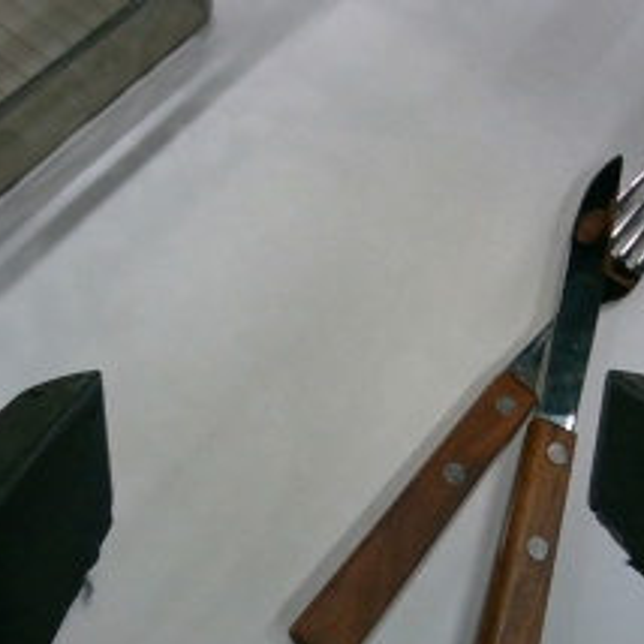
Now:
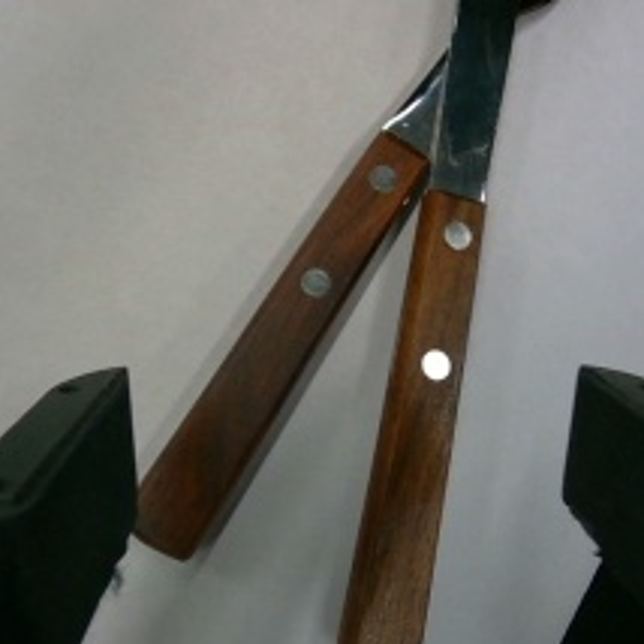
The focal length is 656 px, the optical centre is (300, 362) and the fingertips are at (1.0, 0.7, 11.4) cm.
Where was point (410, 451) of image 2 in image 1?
[514, 614]
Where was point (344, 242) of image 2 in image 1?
[476, 447]
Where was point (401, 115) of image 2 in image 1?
[518, 361]
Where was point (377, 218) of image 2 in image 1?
[499, 433]
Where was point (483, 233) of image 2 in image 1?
[574, 455]
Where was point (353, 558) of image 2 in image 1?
out of view
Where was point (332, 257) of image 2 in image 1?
[467, 456]
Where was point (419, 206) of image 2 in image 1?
[525, 427]
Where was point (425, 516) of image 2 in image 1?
out of view
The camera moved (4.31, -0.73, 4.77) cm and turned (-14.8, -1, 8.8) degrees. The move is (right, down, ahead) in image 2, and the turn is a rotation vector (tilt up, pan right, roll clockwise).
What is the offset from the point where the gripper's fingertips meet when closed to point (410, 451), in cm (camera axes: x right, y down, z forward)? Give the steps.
Same point in image 1: (514, 614)
Lens distortion: small
Without the rotation = (514, 614) rotated by (14.8, 1, -8.8) degrees = (536, 401)
Parallax in x = 536 - 410 = 126 px
Pixels from centre = 536 - 300 = 236 px
Depth = (focal length · move right - pixels from centre · move ahead) / parallax = (656 · 4.31 - 236 · 4.77) / 126 = (2827.36 - 1125.72) / 126 = 1701.64 / 126 = 13.5 cm
Right of the camera = (x - centre x) · depth / focal length = (410 - 300) · 13.5 / 656 = 2.3 cm
Down from the camera = (y - centre y) · depth / focal length = (451 - 362) · 13.5 / 656 = 1.8 cm
From the fingertips = (right, down, depth) - fingertips = (2.3, 1.8, 13.5) - (1.0, 0.7, 11.4) = (1.3, 1.1, 2.1) cm
Is that point where the fingertips would close? no
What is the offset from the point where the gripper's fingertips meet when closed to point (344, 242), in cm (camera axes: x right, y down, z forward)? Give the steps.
Same point in image 1: (476, 447)
Lens distortion: small
Without the rotation = (476, 447) rotated by (14.8, 1, -8.8) degrees = (487, 248)
Parallax in x = 487 - 344 = 143 px
Pixels from centre = 487 - 300 = 187 px
Depth = (focal length · move right - pixels from centre · move ahead) / parallax = (656 · 4.31 - 187 · 4.77) / 143 = (2827.36 - 891.99) / 143 = 1935.37 / 143 = 13.5 cm
Right of the camera = (x - centre x) · depth / focal length = (344 - 300) · 13.5 / 656 = 0.9 cm
Down from the camera = (y - centre y) · depth / focal length = (242 - 362) · 13.5 / 656 = -2.5 cm
From the fingertips = (right, down, depth) - fingertips = (0.9, -2.5, 13.5) - (1.0, 0.7, 11.4) = (-0.1, -3.2, 2.1) cm
Is that point where the fingertips would close? no
